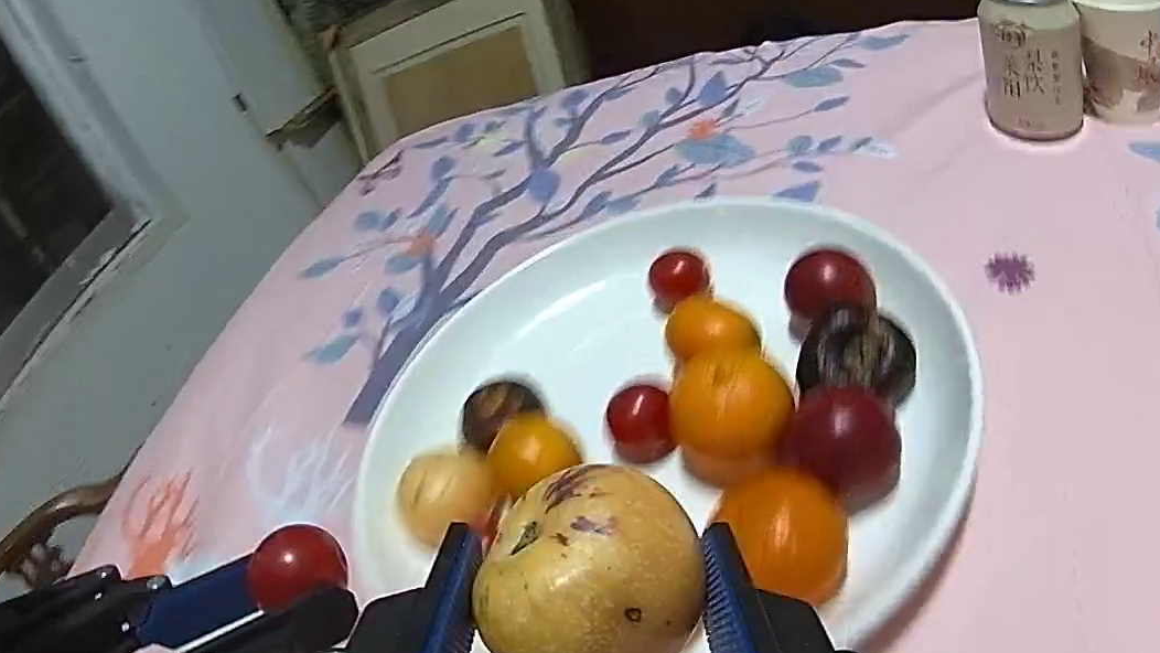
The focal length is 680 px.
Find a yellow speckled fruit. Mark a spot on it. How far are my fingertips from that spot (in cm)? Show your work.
Where the fingertips would meet: pixel (598, 557), depth ≈ 12.9 cm
Yellow speckled fruit: pixel (589, 596), depth ≈ 9.5 cm
Ahead = object depth - fingertip depth = 9.5 - 12.9 = -3.4 cm
Right of the fingertips ≈ -0.2 cm
Down from the fingertips ≈ -0.4 cm
Distance = √(ahead² + right² + down²) = √((-3.4)² + (-0.2)² + (-0.4)²) = 3.4 cm
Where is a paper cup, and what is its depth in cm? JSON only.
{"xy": [1120, 44], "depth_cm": 26.8}
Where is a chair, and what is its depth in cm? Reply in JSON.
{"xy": [27, 535], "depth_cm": 65.7}
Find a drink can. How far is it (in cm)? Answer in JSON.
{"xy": [1032, 72], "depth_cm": 29.8}
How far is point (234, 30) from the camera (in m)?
1.271
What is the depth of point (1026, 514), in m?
0.197
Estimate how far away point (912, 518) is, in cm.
19.5
